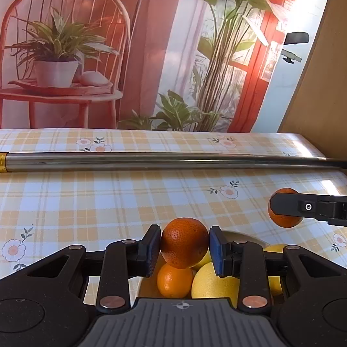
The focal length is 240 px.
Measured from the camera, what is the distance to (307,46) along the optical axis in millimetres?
823

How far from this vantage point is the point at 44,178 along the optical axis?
1.052ft

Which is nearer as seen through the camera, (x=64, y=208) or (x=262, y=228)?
(x=64, y=208)

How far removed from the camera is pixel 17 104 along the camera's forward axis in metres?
0.64

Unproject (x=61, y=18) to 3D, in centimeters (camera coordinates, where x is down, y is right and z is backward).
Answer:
(-42.6, -31.5, -51.6)

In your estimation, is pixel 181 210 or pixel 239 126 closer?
pixel 181 210

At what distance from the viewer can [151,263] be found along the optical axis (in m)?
0.11

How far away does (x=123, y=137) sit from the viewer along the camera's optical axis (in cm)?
45.4

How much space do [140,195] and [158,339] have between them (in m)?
0.29

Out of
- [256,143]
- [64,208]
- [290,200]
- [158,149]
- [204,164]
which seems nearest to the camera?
[290,200]

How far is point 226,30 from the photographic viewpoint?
0.64 m

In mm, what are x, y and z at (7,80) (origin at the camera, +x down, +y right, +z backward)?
(-286, -518, -580)

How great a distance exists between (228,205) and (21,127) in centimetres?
71.6

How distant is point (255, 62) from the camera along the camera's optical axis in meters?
0.72

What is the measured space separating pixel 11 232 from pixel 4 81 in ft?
1.95

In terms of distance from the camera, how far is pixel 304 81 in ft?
2.06

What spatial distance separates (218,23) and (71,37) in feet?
1.42
